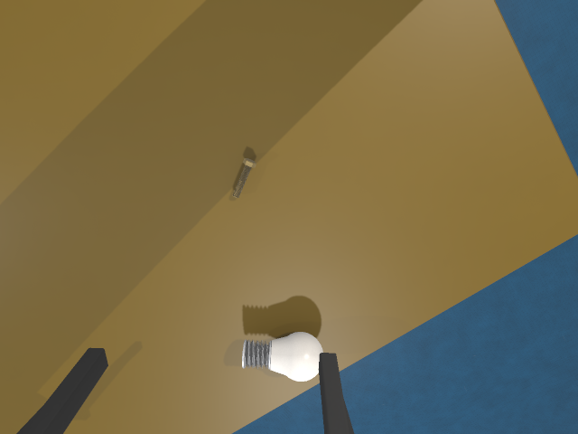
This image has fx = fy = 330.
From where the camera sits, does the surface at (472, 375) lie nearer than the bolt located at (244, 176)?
No.
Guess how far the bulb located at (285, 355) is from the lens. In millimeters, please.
Approx. 293 mm.
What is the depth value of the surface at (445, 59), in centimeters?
Approx. 24.5 cm.
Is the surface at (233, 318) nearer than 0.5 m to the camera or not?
Yes.
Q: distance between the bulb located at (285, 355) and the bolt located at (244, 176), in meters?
Approx. 0.162 m.
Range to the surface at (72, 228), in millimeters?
Approx. 289 mm.
